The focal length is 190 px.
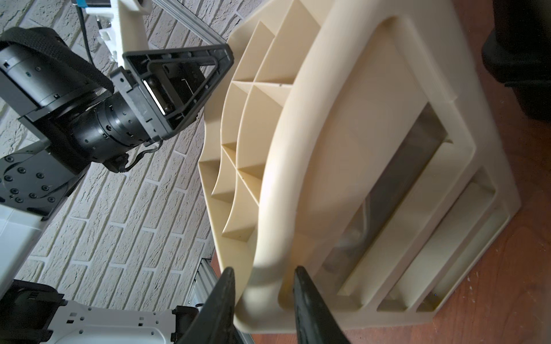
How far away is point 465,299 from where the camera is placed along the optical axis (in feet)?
0.652

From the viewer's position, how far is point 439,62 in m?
0.082

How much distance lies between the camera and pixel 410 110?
91 millimetres

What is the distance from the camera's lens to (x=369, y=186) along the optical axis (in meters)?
0.098

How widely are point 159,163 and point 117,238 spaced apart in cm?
23.7

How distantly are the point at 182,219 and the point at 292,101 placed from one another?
2.314ft

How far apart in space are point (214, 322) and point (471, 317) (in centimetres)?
27.1

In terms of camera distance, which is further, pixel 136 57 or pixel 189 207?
pixel 189 207

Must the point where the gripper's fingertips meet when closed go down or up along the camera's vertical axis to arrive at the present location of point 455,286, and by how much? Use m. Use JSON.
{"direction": "down", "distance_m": 0.062}

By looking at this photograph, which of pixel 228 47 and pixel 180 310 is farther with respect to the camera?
pixel 180 310

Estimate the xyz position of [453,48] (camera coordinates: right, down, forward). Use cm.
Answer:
(8.1, -5.0, 8.4)

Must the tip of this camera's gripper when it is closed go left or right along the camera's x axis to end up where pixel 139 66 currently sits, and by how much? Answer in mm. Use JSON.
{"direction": "left", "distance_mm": 113}

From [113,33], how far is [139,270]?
0.651m

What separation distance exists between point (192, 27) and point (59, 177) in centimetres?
65.2

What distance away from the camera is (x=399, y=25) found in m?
0.071

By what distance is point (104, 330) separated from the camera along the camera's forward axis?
35.6 cm

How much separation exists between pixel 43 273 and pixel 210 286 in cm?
43.0

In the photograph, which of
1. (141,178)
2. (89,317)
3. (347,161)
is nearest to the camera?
(347,161)

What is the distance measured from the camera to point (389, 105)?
8.5 centimetres

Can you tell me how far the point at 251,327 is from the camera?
0.089m

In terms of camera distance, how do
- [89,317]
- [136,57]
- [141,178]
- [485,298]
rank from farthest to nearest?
[141,178]
[89,317]
[485,298]
[136,57]

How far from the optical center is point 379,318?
0.484 feet

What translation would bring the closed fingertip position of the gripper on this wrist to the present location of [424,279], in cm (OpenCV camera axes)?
(13.1, 3.5, 6.7)

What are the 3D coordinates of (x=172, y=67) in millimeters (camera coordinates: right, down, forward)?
(-87, -88, 178)

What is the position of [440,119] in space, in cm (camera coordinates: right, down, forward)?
(9.3, -2.5, 10.4)

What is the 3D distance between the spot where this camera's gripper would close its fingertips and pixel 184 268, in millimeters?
718

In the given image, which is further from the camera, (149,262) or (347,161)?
(149,262)
